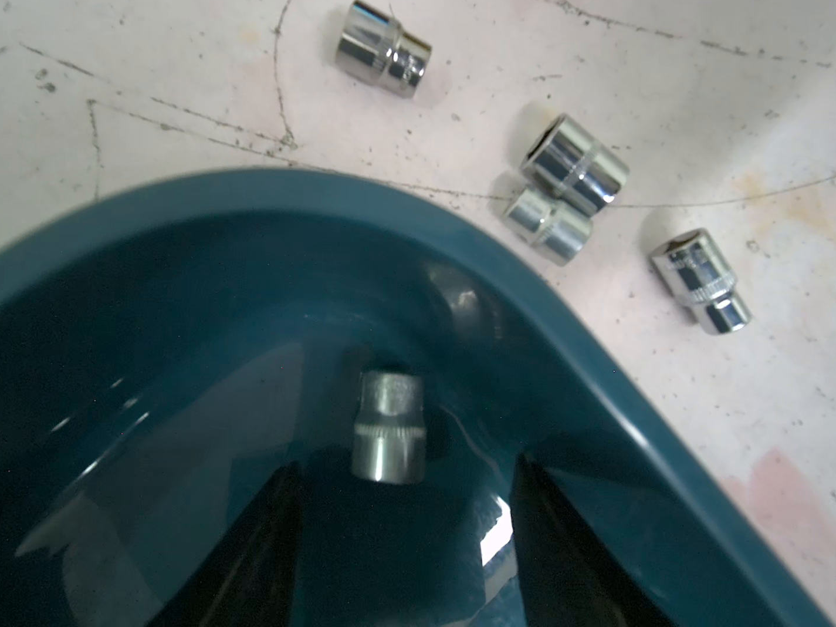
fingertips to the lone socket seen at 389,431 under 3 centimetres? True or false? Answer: True
